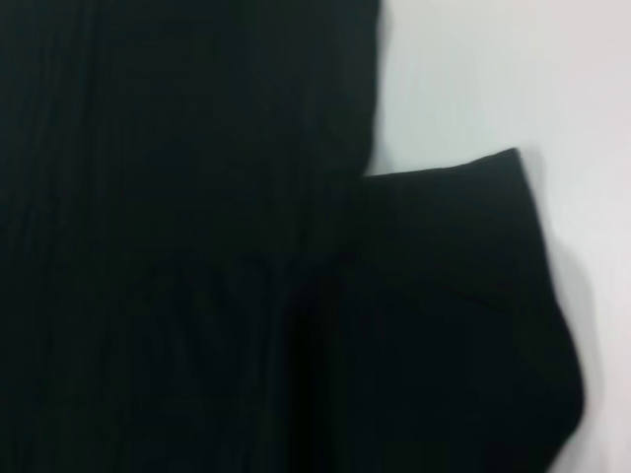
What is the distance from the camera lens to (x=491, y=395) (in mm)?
226

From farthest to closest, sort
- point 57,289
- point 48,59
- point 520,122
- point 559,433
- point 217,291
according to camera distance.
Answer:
point 48,59
point 57,289
point 217,291
point 520,122
point 559,433

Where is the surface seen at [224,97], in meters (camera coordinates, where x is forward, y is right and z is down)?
(0.350, -0.057, -0.083)

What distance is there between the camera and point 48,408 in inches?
13.17

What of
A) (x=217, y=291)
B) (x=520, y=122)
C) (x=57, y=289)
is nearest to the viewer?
(x=520, y=122)

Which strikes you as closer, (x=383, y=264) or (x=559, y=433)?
(x=559, y=433)

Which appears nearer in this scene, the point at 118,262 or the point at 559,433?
the point at 559,433

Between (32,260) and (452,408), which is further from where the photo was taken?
(32,260)

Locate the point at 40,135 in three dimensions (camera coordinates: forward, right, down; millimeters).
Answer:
(429, -200, -73)

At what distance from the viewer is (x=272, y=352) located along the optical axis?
27.7cm

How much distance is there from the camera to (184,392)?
0.962 feet

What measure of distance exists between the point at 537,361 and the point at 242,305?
0.139 m

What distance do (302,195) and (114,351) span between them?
13.4 centimetres

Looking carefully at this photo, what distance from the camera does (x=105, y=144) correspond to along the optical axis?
390 millimetres

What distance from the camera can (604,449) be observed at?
0.670 feet

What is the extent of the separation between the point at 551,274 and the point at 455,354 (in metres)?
0.048

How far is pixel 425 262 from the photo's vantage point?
10.07 inches

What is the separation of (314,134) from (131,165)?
13.0cm

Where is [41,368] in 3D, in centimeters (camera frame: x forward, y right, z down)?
(34.8, -16.1, 7.5)

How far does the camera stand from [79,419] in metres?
0.321

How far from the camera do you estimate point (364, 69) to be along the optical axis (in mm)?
306

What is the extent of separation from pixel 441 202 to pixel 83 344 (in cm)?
21.5

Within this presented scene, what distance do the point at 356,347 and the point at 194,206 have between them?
0.428 feet
